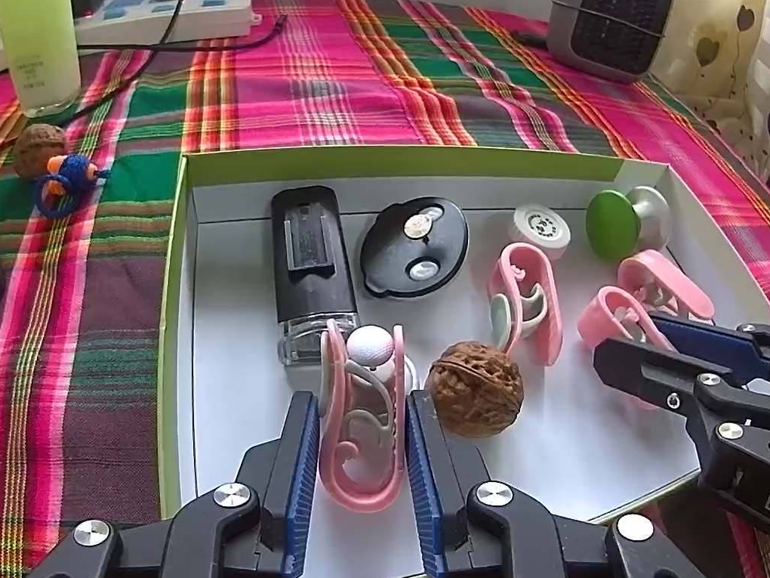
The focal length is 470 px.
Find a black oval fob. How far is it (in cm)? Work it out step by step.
Position in the image: (417, 242)
Edge pixels: (361, 247), (466, 247)
Apparent size = 466 - 361 = 105 px
True size ≈ 3.9 cm
Depth = focal length * true size / apparent size = 470 * 3.9 / 105 = 17.5 cm
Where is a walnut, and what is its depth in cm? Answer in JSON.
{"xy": [475, 385], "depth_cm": 12.6}
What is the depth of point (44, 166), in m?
0.177
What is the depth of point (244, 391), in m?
0.139
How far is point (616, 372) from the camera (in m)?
0.142
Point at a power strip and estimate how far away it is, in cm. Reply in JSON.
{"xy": [219, 10], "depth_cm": 29.4}
